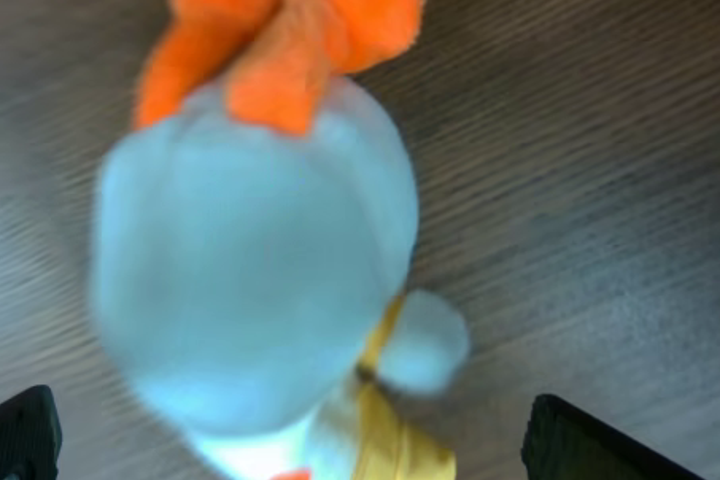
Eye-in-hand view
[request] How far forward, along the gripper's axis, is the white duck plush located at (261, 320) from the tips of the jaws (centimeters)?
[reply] 1.2 cm
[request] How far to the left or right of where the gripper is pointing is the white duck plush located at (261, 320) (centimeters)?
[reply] left 0.7 cm
